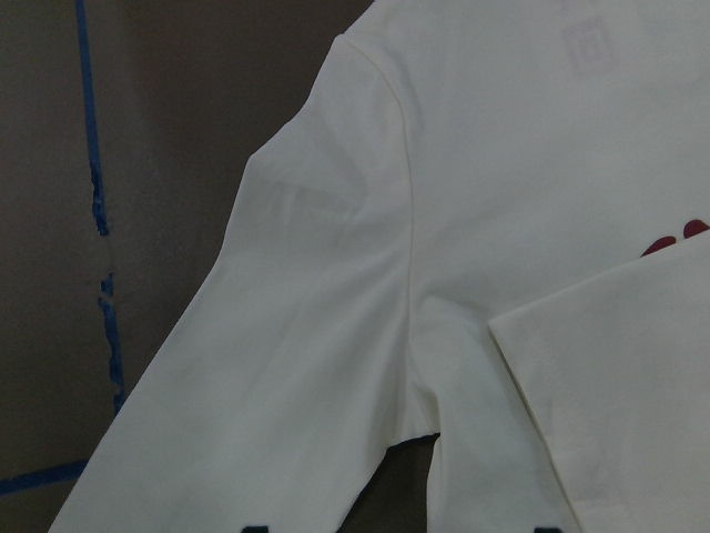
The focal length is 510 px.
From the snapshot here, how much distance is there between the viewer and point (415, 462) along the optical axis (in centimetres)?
24.1

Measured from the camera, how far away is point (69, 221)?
0.359 meters

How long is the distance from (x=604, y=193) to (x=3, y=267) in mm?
401

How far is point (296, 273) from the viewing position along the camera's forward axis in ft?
0.929

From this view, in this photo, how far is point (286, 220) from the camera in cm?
29.2

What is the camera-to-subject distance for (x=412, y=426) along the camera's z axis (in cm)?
24.4

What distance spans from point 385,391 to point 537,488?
79mm

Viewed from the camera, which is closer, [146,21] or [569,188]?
[569,188]

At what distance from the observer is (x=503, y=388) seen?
0.762 ft

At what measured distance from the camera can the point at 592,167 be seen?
0.235 meters

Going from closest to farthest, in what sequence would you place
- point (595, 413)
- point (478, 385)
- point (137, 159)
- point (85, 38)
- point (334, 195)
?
point (595, 413), point (478, 385), point (334, 195), point (137, 159), point (85, 38)

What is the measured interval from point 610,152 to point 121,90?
31.8 centimetres

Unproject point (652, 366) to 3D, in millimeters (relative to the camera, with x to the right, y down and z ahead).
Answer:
(122, 42, 211)

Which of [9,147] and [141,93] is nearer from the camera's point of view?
[141,93]

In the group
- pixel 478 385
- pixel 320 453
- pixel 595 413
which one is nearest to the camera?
pixel 595 413

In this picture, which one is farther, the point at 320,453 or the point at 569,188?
the point at 320,453

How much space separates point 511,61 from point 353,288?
0.459 feet

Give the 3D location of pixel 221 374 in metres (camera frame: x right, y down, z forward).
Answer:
(-0.076, 0.062, 0.289)

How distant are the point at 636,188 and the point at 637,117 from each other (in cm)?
3.3

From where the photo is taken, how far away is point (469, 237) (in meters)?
0.250

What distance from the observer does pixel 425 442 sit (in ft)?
0.790

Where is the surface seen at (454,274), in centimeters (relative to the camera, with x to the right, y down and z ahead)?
(4.8, 0.5, 25.0)

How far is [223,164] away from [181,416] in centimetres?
15.1
